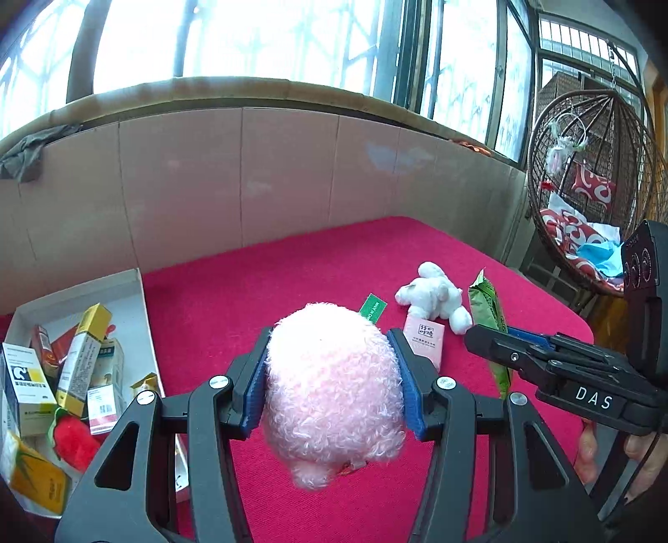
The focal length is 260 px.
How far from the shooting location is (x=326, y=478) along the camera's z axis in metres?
0.071

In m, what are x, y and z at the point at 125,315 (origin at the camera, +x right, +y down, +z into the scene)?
(-0.277, 0.057, 0.264)

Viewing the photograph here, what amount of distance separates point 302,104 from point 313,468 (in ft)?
1.768

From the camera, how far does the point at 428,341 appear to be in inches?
10.36

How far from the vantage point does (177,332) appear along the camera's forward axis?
0.267 metres

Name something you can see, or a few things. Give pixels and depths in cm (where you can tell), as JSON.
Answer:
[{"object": "wicker hanging chair", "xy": [584, 201]}, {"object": "fluffy pink plush toy", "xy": [334, 393], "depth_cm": 8.0}, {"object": "tiled wall", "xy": [292, 175], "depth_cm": 44.9}, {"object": "white box", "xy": [137, 292], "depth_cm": 30.1}, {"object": "red mat", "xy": [258, 292], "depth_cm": 35.3}]

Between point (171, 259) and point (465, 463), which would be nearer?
point (465, 463)

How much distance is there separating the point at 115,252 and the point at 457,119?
1.477 meters

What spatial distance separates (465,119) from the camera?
1.092 metres

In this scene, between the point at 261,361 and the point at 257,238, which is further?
the point at 257,238

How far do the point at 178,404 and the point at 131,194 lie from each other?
0.364 m

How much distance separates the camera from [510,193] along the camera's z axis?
1474 millimetres

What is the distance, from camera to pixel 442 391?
0.072 meters

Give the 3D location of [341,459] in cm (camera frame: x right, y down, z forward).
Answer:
(0.4, 6.5, 7.4)

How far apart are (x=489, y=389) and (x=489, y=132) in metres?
1.505

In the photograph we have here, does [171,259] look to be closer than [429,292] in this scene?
No

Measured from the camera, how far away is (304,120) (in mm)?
406

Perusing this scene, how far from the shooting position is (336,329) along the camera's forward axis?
96 mm
